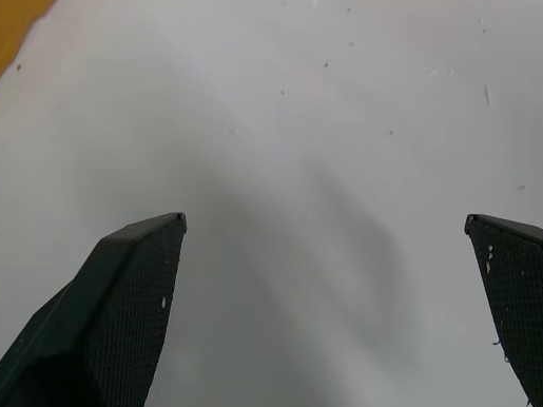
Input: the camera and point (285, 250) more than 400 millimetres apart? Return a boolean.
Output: False
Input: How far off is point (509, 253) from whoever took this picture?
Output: Roughly 83 millimetres.
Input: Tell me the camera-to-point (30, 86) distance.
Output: Approximately 184 millimetres.
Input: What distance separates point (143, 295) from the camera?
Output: 77 millimetres or so.
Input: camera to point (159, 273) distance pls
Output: Estimated at 86 millimetres.
